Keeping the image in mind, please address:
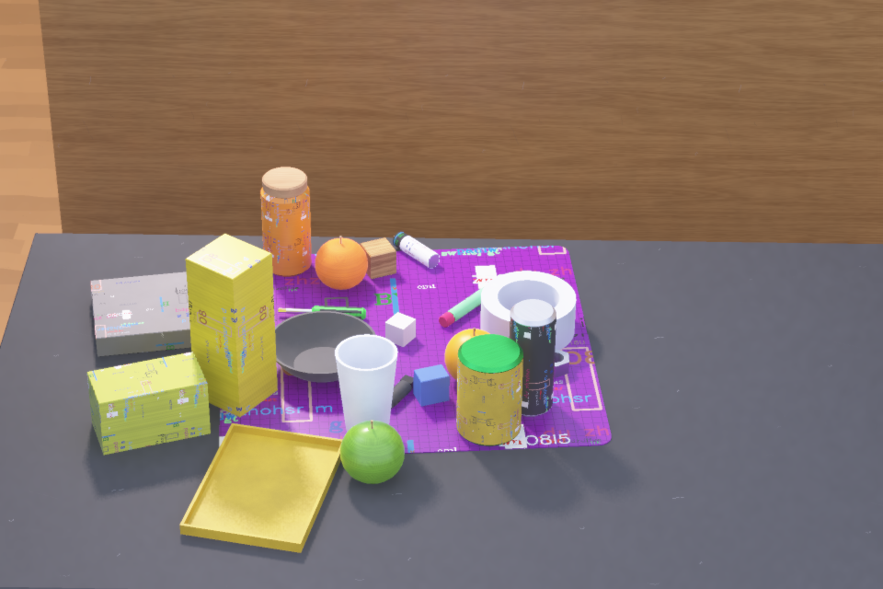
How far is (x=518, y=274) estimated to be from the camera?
8.941 feet

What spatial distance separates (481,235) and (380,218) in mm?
146

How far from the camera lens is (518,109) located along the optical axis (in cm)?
302.9

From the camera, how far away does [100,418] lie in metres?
2.468

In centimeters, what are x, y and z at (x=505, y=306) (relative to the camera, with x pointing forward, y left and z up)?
(272.4, -7.9, -1.4)

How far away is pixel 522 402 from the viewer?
100.34 inches

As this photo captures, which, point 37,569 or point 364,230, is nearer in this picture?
point 37,569

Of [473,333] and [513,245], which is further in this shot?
[513,245]

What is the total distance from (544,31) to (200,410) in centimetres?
78.2

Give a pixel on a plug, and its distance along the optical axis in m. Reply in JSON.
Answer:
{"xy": [402, 389], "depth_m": 2.581}

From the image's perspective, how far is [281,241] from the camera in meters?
2.768

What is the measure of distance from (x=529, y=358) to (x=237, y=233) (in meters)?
0.762

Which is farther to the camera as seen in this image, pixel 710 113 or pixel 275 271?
pixel 710 113

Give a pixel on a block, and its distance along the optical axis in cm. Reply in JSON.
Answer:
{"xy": [431, 385], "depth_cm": 256.5}

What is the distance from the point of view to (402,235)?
2.850m

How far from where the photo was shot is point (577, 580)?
2.327 m

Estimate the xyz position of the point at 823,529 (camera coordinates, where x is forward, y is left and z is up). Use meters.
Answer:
(2.399, -0.415, -0.255)

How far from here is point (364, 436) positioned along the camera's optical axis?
2.425m

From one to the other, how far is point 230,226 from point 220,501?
788mm
